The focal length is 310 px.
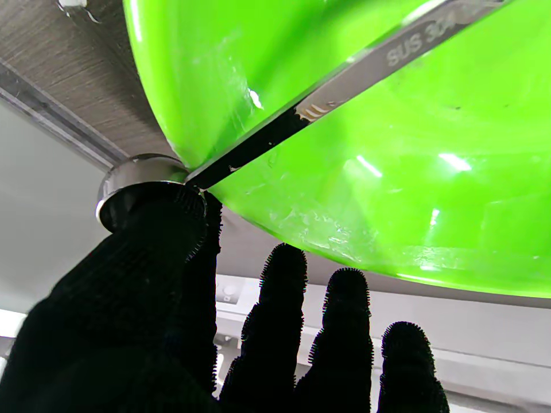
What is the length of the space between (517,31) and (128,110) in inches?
6.21

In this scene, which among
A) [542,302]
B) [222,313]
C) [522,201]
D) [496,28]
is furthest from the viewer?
[222,313]

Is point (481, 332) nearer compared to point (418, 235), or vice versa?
point (418, 235)

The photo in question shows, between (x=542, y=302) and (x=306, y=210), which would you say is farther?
(x=542, y=302)

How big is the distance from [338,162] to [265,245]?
208 millimetres

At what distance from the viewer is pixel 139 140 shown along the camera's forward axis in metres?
0.183

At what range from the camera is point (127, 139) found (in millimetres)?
184

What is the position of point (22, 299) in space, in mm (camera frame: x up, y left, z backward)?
(-37, 102, -115)

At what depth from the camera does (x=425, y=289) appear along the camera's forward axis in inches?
13.79

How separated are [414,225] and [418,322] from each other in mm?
270

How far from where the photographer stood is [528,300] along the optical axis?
0.317m

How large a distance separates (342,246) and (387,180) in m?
0.033

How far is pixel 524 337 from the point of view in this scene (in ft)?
1.041

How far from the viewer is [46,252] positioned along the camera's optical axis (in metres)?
0.131

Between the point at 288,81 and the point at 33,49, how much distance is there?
0.117 m

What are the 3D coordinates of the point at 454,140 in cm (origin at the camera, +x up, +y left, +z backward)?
(2.5, -6.9, -12.9)

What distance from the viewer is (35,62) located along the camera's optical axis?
0.451 feet

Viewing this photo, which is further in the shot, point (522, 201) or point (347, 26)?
point (522, 201)

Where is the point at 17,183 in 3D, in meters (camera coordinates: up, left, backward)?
(0.010, 0.114, -0.129)

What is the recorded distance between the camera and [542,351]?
0.306 m

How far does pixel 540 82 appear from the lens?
10.9 cm

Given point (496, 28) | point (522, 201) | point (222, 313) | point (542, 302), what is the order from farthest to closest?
point (222, 313) > point (542, 302) > point (522, 201) > point (496, 28)
